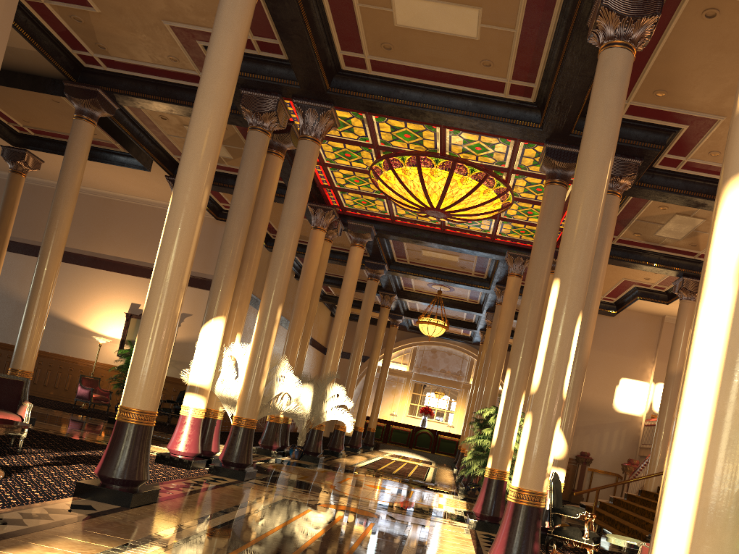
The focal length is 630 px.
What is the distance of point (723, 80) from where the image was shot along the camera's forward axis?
7.97 m

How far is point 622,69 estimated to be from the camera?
6.47m

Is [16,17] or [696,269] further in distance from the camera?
[696,269]

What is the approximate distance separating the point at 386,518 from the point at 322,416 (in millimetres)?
6584

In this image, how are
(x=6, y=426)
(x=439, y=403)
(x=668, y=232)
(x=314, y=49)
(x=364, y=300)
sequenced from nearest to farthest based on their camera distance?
(x=6, y=426), (x=314, y=49), (x=668, y=232), (x=364, y=300), (x=439, y=403)

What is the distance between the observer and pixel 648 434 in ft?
59.1

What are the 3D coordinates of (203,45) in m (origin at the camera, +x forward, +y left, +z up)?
(10.27, 2.45, 3.34)

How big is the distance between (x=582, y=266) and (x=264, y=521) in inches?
162

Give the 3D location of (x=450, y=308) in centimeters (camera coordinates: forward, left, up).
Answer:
(2354, -303, -118)

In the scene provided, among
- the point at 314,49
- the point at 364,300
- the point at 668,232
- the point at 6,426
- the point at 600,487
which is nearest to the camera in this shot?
the point at 6,426

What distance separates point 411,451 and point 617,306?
38.0 ft

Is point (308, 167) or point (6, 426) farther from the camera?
point (308, 167)

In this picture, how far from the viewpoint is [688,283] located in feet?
46.1

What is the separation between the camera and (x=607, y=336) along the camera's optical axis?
64.2 ft

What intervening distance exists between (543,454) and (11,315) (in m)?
18.4

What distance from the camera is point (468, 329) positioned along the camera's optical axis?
88.2 ft

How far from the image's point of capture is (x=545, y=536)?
8.43 meters

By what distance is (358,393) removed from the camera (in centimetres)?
3112

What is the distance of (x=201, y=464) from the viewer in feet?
31.7

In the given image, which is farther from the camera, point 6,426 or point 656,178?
point 656,178

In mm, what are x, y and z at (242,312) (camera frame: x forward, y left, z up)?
(10840, 2119, -614)

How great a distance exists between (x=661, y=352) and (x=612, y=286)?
12.1ft

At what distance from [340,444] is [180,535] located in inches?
520
